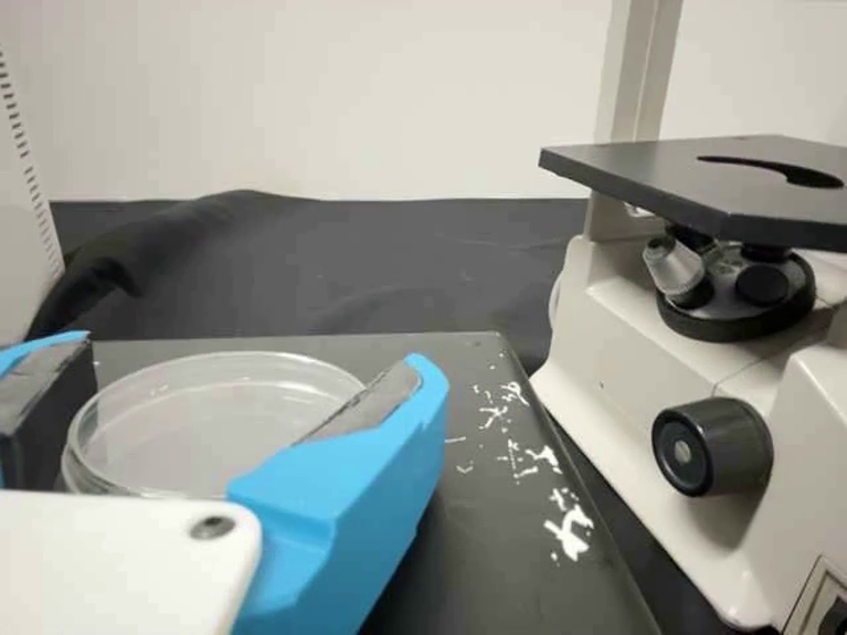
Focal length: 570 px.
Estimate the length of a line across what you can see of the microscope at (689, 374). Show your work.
Physical size: about 23.7 cm
Endpoints: (689, 139), (689, 576)
Size in the image = 576 - 139 = 437 px
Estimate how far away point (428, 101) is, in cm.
100.7
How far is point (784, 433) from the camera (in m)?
0.238
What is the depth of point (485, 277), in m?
0.700
